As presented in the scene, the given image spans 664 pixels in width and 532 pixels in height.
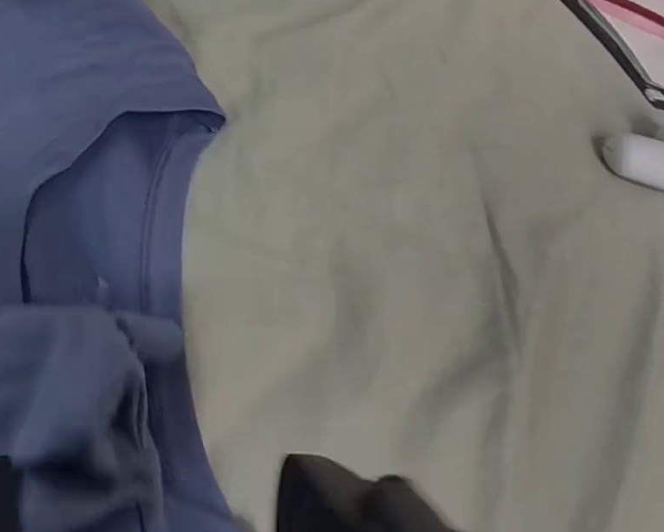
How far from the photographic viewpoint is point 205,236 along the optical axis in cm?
20.2

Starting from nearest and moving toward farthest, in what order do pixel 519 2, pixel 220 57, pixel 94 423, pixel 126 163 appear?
1. pixel 94 423
2. pixel 126 163
3. pixel 220 57
4. pixel 519 2

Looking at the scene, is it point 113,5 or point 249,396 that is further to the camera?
point 113,5

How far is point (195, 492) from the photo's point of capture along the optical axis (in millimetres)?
156

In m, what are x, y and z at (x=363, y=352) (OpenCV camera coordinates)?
(0.014, 0.035, 0.201)

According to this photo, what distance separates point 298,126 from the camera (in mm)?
245

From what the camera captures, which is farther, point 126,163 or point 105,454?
point 126,163

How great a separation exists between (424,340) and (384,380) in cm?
2.6

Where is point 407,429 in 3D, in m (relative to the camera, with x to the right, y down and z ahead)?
(0.033, 0.064, 0.193)

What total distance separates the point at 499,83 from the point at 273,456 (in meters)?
0.27

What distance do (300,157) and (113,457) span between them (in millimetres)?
159

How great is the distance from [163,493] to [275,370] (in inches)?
2.46

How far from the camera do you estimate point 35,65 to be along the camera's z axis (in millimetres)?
209

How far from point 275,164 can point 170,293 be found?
0.271 ft

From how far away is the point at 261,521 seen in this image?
0.527 feet

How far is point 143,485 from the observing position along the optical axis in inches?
6.43

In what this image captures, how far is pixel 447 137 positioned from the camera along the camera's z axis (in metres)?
0.27

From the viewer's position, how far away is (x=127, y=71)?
21.7 cm

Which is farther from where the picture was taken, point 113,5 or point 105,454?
point 113,5

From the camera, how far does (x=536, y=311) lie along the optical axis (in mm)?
238

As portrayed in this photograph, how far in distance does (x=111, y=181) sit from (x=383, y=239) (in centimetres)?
12.6

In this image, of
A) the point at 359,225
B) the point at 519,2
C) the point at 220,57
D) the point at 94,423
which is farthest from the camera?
the point at 519,2

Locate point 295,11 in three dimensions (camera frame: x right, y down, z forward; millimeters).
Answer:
(-13, -163, 294)
